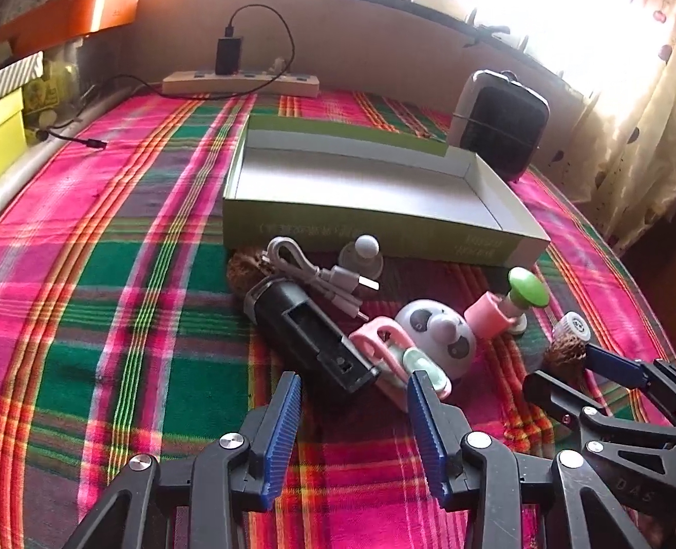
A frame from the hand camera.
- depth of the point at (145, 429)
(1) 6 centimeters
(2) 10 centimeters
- (2)
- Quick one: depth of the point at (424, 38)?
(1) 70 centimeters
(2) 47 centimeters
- (2)
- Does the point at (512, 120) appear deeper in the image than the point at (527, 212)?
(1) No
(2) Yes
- (2)
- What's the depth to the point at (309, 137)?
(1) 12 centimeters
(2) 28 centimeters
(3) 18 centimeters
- (2)
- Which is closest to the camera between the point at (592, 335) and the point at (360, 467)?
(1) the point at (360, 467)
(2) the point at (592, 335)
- (1)
